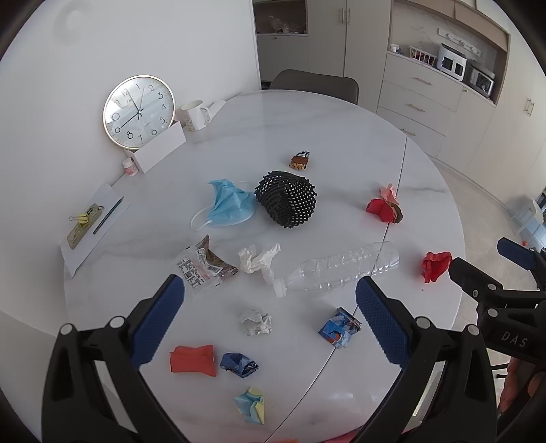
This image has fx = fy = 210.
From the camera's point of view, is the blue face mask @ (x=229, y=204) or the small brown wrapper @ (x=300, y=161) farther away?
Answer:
small brown wrapper
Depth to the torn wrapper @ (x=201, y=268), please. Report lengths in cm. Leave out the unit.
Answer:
34.0
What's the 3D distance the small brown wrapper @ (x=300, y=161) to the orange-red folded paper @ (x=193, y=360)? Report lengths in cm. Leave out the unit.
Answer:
49.3
